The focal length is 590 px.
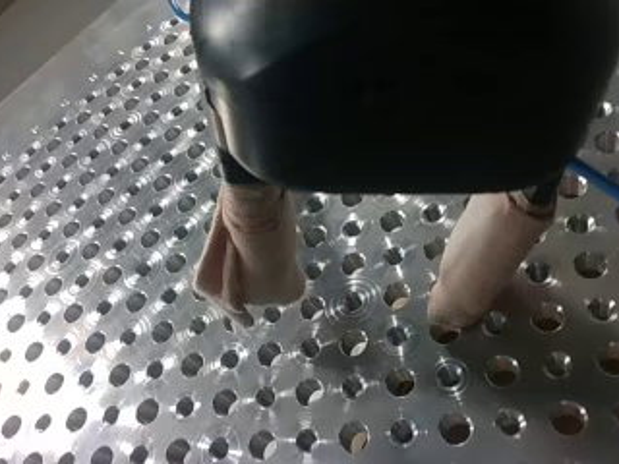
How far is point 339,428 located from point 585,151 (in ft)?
0.374

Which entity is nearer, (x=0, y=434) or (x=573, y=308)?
(x=573, y=308)

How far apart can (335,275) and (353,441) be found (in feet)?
0.180

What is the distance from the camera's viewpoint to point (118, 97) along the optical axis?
30.2cm

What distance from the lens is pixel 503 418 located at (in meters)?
0.149

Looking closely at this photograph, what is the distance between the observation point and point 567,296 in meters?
0.159

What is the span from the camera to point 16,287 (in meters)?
0.254

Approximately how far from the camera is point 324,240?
8.05 inches

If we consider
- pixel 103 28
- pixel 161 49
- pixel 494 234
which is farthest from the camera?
pixel 103 28

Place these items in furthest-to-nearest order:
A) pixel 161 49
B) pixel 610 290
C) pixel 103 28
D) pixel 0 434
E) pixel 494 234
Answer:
pixel 103 28 > pixel 161 49 > pixel 0 434 > pixel 610 290 > pixel 494 234

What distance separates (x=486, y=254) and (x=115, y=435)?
135 millimetres

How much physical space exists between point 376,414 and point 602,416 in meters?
0.058

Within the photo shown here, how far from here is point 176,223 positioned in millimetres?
238

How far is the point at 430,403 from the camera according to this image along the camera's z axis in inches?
6.25

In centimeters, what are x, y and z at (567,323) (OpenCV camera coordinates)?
(7.0, 2.5, 15.5)

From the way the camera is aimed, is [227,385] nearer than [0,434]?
Yes

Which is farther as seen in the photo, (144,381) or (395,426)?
(144,381)

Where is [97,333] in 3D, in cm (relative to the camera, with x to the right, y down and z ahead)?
(-7.8, 3.8, 22.1)

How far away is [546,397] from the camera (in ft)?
0.485

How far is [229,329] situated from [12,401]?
0.088 meters

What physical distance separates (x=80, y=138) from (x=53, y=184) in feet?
0.101

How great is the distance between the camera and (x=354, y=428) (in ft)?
0.537

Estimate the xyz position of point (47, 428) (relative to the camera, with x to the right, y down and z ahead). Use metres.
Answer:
(-0.090, 0.068, 0.206)
